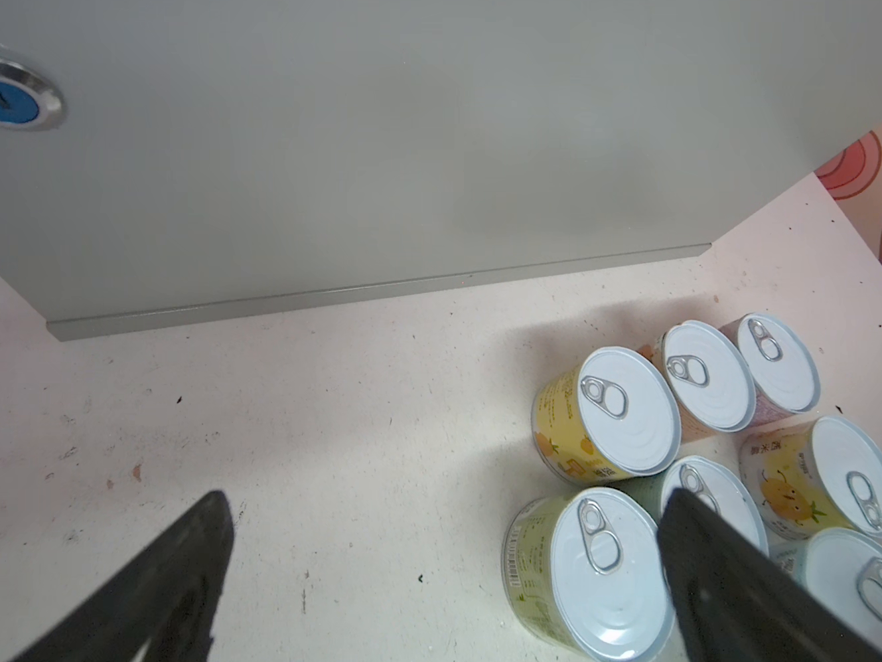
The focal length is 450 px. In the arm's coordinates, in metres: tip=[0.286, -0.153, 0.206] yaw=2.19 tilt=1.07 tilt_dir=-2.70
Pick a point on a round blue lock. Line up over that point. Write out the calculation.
Round blue lock: at (0, 94)
Where the gripper would land: (331, 557)
Gap right in the image ≈ -0.131 m
Gap up in the image ≈ 0.103 m
Image right, in the arm's axes = (cos(yaw), sin(yaw)) = (cos(2.19), sin(2.19)) = (-0.580, 0.814)
Image up, in the arm's axes = (-sin(yaw), cos(yaw)) = (-0.814, -0.580)
Move = gap right × image right + gap up × image up = -0.131 × (-0.580, 0.814) + 0.103 × (-0.814, -0.580) = (-0.008, -0.166) m
Target = tip + move = (0.286, -0.153) + (-0.008, -0.166) = (0.278, -0.319) m
Distance to move = √((-0.008)² + (-0.166)²) = 0.166 m
Already lined up (within 0.02 m)? 0.166 ≥ 0.02, so no
